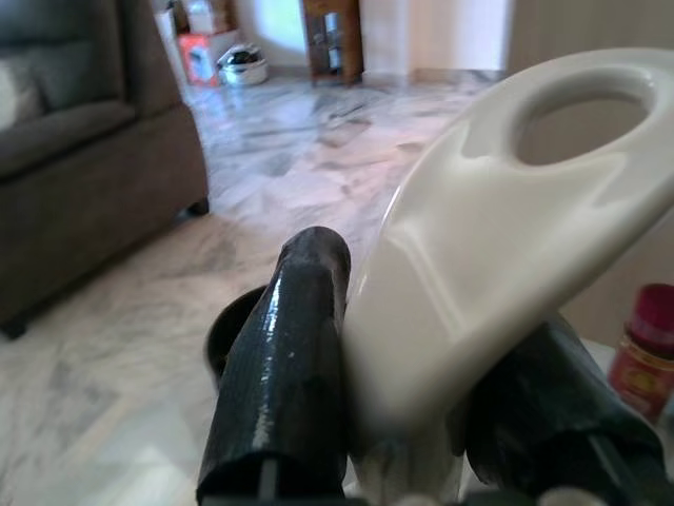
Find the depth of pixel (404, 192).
6.7 centimetres.
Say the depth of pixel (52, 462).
About 88.9 centimetres.
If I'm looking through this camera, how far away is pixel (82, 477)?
Estimated at 85.4 centimetres.
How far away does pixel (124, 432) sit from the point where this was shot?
91.5 centimetres.
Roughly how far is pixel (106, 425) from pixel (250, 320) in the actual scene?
They're about 106.8 centimetres apart.
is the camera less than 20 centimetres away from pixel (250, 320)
yep
